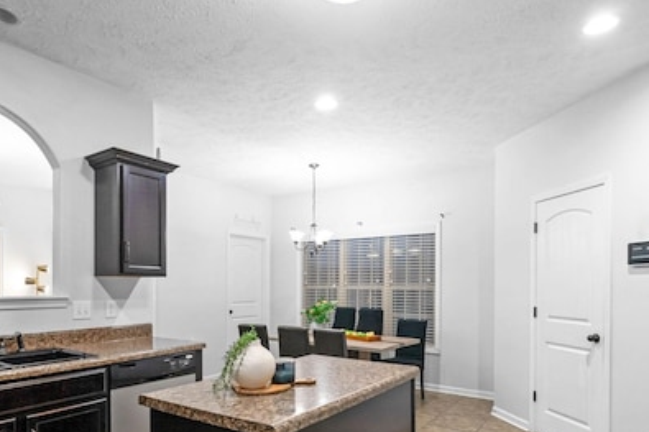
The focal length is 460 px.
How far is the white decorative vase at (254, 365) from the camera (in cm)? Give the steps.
Endpoints: (257, 340), (257, 390)
True size ~ 18.5 cm
Apparent size = 390 - 340 = 50 px
Distance = focal length * true size / apparent size = 460 * 18.5 / 50 = 170.2 cm
